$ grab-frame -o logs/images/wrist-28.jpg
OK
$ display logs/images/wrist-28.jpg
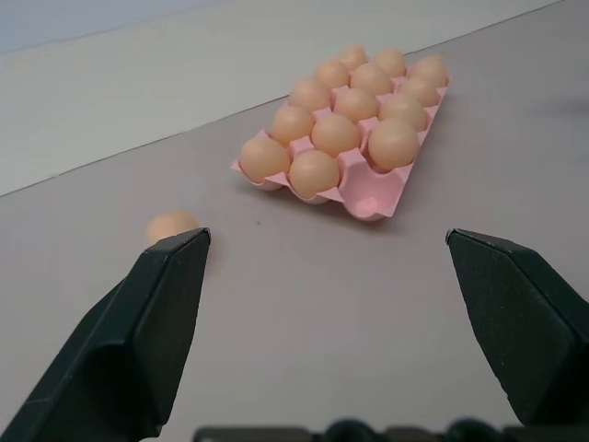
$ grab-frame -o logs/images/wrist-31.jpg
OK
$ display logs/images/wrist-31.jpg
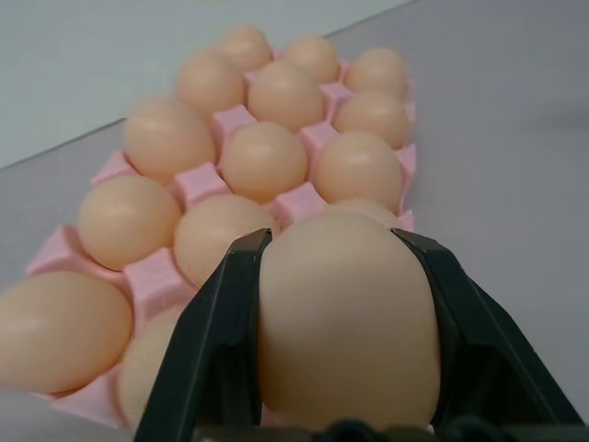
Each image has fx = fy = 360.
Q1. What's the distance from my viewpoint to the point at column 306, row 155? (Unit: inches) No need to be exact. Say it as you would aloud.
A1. Seven inches.

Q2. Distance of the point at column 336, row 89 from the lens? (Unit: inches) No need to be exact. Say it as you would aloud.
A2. Eight inches.

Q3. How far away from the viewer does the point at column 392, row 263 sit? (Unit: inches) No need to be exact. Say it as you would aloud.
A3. Three inches.

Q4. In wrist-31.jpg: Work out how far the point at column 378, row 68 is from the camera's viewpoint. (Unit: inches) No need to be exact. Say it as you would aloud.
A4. Eight inches.

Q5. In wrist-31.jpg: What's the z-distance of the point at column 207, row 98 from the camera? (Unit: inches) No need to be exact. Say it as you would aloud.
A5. Seven inches.

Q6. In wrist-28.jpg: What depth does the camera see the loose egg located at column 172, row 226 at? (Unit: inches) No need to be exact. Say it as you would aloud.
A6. Ten inches.

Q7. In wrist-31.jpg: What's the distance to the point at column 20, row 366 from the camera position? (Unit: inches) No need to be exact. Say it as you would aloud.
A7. Four inches.

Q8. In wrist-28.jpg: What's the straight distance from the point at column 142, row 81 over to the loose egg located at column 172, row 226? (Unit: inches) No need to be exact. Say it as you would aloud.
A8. Thirteen inches.

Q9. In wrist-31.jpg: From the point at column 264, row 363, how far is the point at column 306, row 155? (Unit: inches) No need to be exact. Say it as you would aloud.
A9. Five inches.

